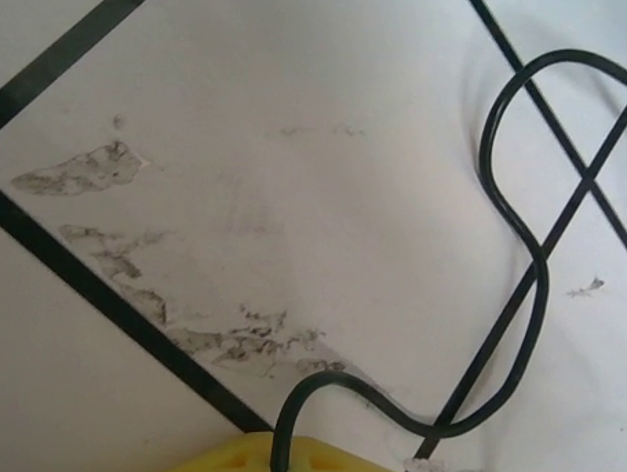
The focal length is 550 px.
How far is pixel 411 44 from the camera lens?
0.115 m

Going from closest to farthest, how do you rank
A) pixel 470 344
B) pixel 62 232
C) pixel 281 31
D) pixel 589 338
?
pixel 62 232
pixel 281 31
pixel 470 344
pixel 589 338

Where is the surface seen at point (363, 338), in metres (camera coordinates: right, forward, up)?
(0.009, 0.106, -0.020)

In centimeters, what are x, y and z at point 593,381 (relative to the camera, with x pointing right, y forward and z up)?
(7.2, 14.3, -3.7)

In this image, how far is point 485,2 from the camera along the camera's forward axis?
0.417 feet

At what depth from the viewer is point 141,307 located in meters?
0.084

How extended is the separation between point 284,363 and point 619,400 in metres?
0.104

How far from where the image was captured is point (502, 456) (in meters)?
0.125

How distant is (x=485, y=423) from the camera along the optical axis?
4.82 inches

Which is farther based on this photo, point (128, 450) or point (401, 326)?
point (401, 326)

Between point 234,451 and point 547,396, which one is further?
point 547,396

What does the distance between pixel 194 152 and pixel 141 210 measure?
0.044 feet

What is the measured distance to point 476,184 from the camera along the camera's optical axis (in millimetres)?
124

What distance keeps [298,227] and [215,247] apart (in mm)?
17

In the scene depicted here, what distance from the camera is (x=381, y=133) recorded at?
0.110 metres

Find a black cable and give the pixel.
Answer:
(522, 229)

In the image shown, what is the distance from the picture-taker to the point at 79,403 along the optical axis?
7.8 centimetres
